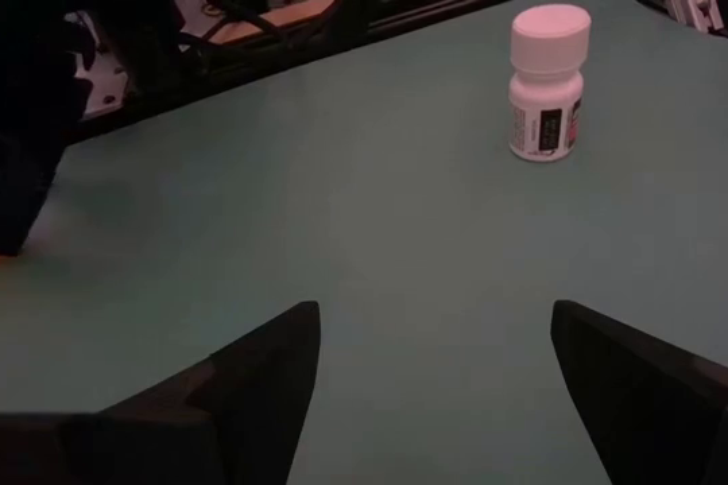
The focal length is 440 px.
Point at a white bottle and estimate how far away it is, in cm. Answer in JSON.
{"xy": [549, 82], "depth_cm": 19.6}
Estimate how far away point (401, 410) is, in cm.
15.4
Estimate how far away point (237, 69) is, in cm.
33.5
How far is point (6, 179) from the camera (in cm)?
18.0
